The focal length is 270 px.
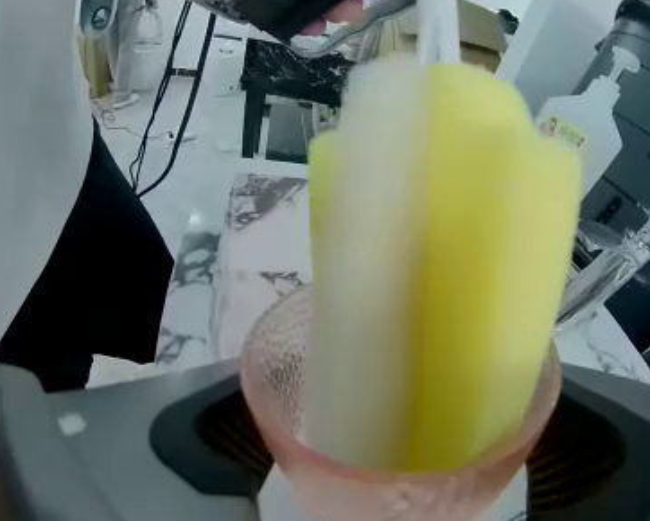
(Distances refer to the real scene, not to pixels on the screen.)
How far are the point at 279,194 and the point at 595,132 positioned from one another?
1.166ft

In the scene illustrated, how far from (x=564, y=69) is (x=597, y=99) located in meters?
0.649

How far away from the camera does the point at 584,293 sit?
0.208 meters

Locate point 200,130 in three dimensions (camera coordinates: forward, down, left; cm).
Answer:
(196.9, -95.3, 100.1)

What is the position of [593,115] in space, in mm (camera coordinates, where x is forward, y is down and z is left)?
(169, -153, -276)

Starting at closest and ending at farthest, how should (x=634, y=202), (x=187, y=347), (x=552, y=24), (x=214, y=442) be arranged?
(x=214, y=442) → (x=187, y=347) → (x=634, y=202) → (x=552, y=24)

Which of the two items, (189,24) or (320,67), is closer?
(320,67)

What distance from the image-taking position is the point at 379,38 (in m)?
0.932

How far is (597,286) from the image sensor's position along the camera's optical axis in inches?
7.62

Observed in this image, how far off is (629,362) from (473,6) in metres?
1.377

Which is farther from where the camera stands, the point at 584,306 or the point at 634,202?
the point at 634,202

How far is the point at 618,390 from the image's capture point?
1.78 inches

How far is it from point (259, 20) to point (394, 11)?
0.206 ft

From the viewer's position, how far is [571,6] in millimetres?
336

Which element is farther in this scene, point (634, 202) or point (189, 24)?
point (189, 24)

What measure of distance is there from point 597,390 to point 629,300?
0.635 meters

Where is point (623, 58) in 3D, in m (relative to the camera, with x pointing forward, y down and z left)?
(0.124, -0.216, -0.303)

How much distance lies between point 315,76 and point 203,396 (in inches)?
33.27

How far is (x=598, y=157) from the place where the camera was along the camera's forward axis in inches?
7.15

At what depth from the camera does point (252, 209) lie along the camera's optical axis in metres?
0.277

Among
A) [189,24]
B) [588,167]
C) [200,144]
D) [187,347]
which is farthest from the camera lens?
[189,24]

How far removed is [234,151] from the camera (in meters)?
1.839

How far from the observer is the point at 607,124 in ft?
0.536
